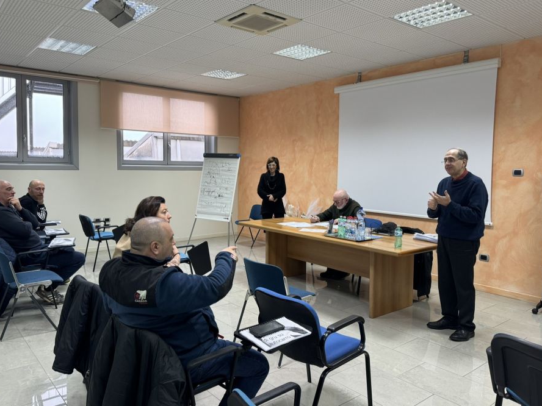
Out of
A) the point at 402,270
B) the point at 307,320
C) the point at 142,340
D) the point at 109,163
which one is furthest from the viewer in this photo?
the point at 109,163

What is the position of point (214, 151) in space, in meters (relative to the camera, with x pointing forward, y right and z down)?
(8.61, -1.14, -1.04)

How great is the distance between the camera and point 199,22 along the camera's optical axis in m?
4.24

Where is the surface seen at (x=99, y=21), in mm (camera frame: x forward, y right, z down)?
(4181, -1693, -1794)

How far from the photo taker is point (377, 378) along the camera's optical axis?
9.72ft

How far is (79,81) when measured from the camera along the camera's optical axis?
6681 mm

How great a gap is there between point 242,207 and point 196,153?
1.46 meters

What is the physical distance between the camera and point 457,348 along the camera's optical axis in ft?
11.4

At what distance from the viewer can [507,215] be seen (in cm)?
495

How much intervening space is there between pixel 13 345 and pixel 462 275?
371cm

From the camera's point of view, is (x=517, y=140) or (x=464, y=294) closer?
(x=464, y=294)

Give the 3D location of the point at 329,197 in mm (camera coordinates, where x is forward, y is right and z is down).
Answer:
(6985, 954, -84)

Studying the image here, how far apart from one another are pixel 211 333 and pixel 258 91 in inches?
258

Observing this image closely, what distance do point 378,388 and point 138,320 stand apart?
1.76 metres

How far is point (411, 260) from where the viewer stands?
4.46 metres

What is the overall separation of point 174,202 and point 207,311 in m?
6.04

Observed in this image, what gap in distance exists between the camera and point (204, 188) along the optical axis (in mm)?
6904

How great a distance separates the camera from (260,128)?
832cm

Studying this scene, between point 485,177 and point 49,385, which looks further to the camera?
point 485,177

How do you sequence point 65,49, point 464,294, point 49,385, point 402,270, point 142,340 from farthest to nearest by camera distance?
point 65,49 → point 402,270 → point 464,294 → point 49,385 → point 142,340

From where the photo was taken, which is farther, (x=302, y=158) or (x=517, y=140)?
(x=302, y=158)

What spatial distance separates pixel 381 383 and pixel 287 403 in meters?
0.69

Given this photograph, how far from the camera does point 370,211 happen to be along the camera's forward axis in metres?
6.32
